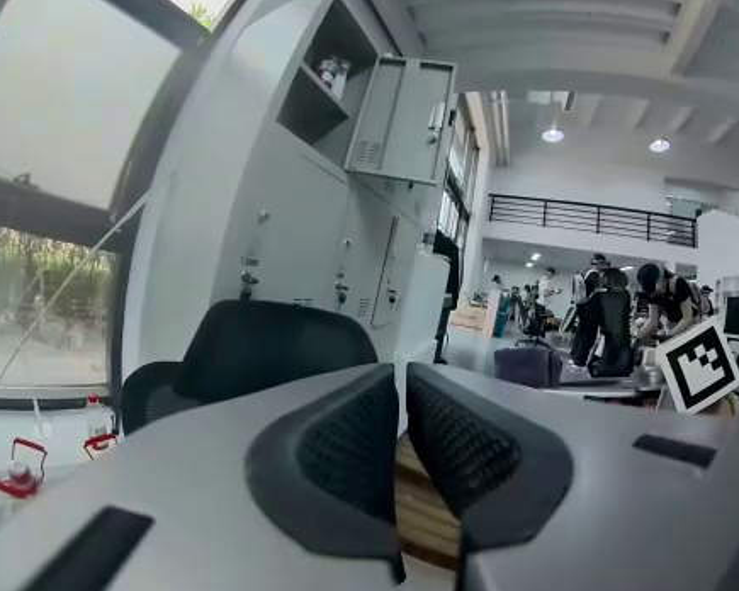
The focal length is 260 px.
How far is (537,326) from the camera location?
385.2 centimetres

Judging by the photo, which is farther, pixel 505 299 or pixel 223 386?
pixel 505 299

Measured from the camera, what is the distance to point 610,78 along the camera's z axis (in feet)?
2.878

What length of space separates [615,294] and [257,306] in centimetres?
223.9

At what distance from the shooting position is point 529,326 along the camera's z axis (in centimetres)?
396.1

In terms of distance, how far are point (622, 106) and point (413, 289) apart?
6394 millimetres

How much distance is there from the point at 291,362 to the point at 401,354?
90.2cm

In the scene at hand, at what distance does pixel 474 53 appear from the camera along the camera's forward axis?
51.34 inches

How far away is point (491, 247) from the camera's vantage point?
5.700m

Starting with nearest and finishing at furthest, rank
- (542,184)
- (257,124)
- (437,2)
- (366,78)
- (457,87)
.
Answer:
(257,124)
(366,78)
(437,2)
(457,87)
(542,184)

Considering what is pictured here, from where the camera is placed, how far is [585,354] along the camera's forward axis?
3.014m

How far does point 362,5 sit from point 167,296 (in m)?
1.824

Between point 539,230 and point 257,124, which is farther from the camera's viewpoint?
point 539,230

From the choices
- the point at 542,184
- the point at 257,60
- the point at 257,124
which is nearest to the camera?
the point at 257,124

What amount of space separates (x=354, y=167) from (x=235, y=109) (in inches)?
13.30

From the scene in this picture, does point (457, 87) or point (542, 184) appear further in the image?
point (542, 184)

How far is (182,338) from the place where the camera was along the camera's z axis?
0.504 metres

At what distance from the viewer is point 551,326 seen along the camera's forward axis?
3.783 meters

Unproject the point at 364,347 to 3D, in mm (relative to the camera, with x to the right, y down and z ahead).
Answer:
(-11, 106, 536)

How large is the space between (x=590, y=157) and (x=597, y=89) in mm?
5003

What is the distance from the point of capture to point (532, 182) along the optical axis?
4.961m

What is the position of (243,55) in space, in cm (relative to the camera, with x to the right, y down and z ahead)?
(-39.4, -66.0, 51.2)

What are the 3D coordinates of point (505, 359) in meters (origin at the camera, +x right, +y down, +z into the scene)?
(0.149, 0.077, 0.268)
